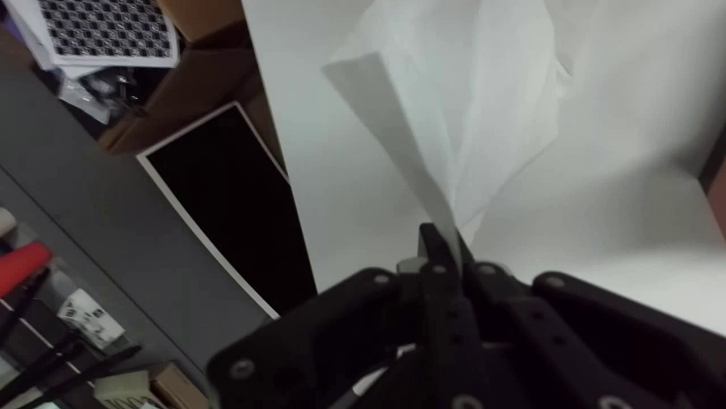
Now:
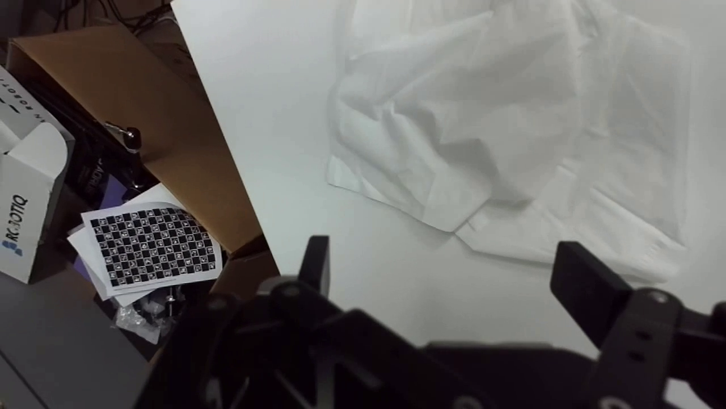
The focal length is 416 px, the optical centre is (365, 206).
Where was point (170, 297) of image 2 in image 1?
[121, 78]
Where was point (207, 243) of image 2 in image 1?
[162, 27]
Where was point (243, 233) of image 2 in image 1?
[203, 24]
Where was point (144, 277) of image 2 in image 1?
[92, 51]
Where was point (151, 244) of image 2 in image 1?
[99, 15]
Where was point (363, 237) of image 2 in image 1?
[338, 33]
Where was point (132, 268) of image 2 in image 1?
[78, 39]
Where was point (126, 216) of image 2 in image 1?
out of view
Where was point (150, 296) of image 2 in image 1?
[99, 75]
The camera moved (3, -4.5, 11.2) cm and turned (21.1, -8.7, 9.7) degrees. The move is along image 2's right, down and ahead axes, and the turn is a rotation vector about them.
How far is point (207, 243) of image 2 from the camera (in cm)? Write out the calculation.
Same point in image 1: (162, 27)
Lens distortion: small
Corrected for the turn = (162, 27) rotated by (-21.1, 8.7, -9.7) degrees = (235, 221)
Shift in x = 235 - 207 = 28 px
Pixels from centre = 235 - 365 = -130 px
Depth = (focal length × move right - pixels from centre × move ahead) / shift = (416 × 3 - (-130) × 11.2) / 28 = (1248 - (-1456)) / 28 = 2704 / 28 = 96.6 cm
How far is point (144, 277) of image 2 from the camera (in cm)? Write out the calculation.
Same point in image 1: (92, 51)
Lens distortion: small
Corrected for the turn = (92, 51) rotated by (-21.1, 8.7, -9.7) degrees = (177, 253)
Shift in x = 177 - 144 = 33 px
Pixels from centre = 177 - 365 = -188 px
Depth = (focal length × move right - pixels from centre × move ahead) / shift = (416 × 3 - (-188) × 11.2) / 33 = (1248 - (-2105.6)) / 33 = 3353.6 / 33 = 101.6 cm
